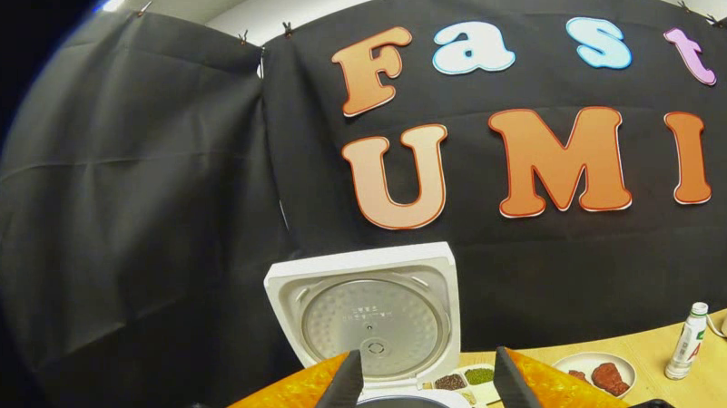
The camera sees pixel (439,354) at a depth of 346 mm.
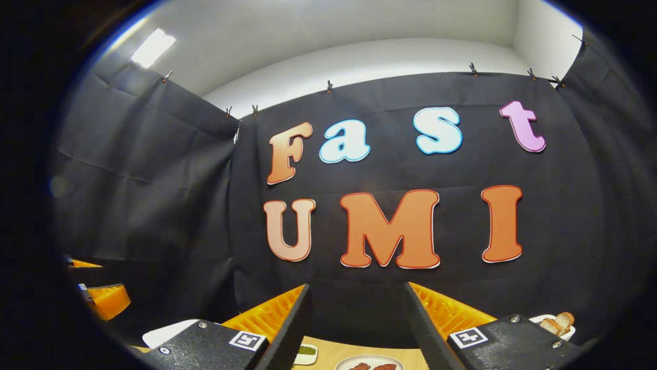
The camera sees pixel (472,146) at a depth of 592 mm.
